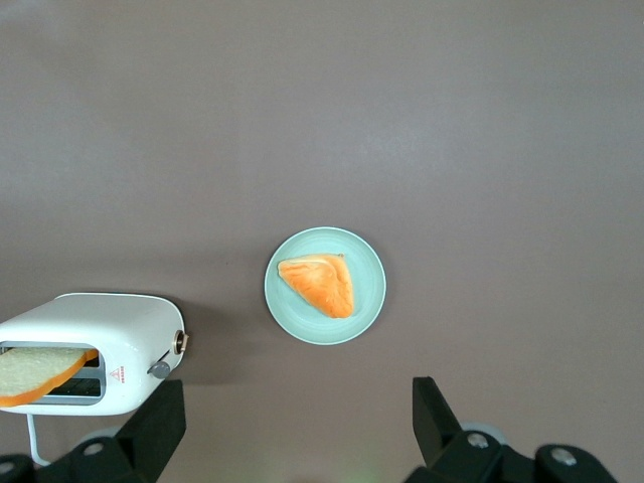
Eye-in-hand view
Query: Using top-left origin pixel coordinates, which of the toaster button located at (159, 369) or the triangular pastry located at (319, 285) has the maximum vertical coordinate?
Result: the toaster button
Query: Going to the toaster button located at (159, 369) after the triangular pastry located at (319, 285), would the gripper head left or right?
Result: left
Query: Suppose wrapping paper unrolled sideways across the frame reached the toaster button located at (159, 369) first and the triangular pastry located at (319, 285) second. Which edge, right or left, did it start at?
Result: left
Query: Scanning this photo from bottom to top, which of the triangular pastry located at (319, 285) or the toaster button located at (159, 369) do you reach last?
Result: the triangular pastry
